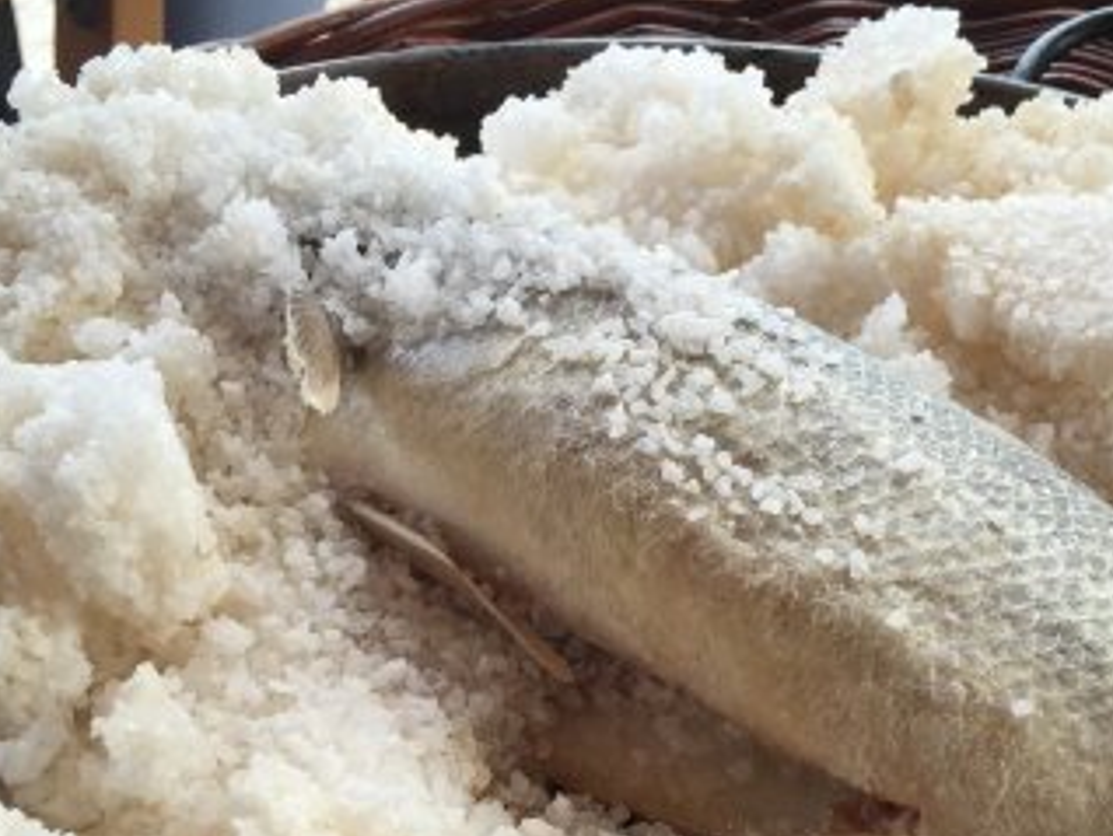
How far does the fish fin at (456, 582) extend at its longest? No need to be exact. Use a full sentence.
The length of the fish fin at (456, 582) is about 5 cm.
